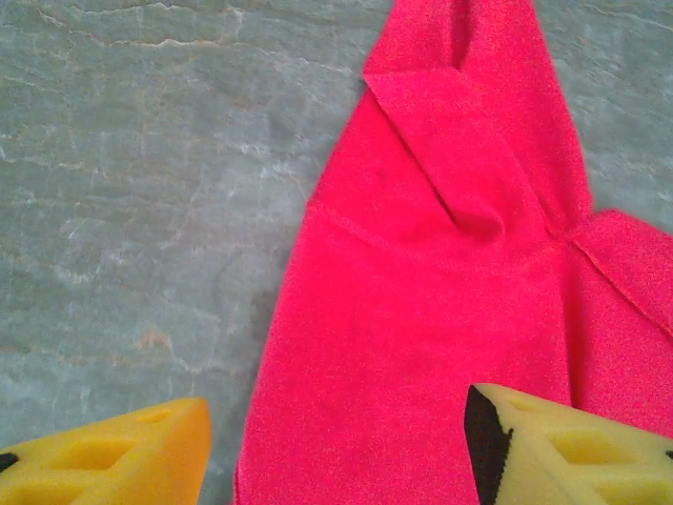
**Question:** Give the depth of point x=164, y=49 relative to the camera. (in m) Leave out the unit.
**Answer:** 0.241

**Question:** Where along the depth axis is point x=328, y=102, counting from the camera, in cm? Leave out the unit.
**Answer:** 24.7

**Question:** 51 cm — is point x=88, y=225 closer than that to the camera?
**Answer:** Yes.

